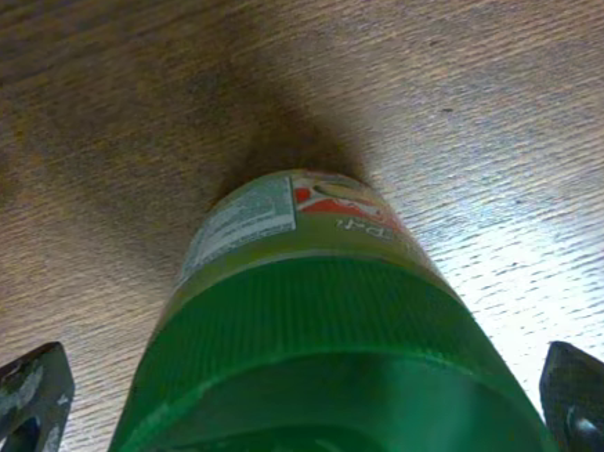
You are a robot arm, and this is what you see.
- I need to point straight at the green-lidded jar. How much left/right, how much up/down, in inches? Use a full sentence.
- Aiming the tool tip at the green-lidded jar without moving forward requires 0.1 in to the right and 1.3 in up.
